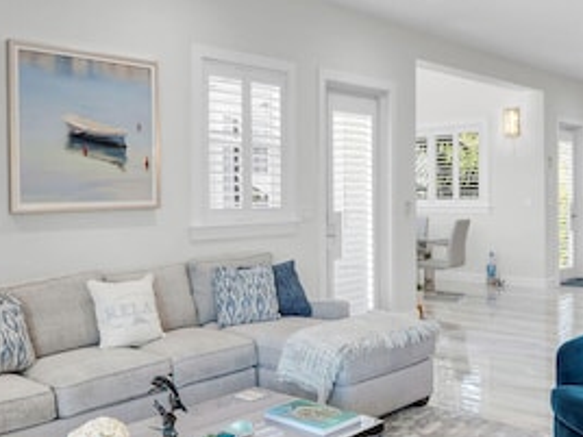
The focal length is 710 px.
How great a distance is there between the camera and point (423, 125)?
10.5 meters

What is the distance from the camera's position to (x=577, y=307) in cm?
791

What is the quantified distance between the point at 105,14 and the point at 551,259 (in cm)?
704

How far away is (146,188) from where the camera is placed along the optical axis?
4660 millimetres

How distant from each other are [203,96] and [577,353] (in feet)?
9.79

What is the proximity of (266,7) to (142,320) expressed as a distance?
2.67 m

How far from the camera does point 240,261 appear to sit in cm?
501

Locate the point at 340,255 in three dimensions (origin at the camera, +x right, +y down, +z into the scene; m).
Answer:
(0.44, 0.32, 6.16)

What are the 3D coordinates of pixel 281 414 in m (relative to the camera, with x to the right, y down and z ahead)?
(-0.04, 0.85, 3.09)

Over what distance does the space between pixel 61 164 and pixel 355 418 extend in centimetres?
234

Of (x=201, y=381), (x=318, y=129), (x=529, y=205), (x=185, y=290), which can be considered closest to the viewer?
(x=201, y=381)

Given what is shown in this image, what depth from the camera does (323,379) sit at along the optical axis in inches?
149

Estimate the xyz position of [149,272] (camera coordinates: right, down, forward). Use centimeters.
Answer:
(-90, 34, 455)

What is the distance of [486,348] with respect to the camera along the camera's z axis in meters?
6.00

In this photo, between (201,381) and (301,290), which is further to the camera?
(301,290)

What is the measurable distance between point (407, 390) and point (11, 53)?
9.79 feet

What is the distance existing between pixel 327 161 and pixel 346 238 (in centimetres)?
71

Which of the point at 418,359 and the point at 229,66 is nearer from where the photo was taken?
the point at 418,359

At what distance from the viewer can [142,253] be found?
4.68 metres

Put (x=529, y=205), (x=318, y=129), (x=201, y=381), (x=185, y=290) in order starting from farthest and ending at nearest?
(x=529, y=205) > (x=318, y=129) > (x=185, y=290) > (x=201, y=381)

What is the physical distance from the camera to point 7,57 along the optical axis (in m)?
4.00

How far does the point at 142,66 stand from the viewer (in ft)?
15.1
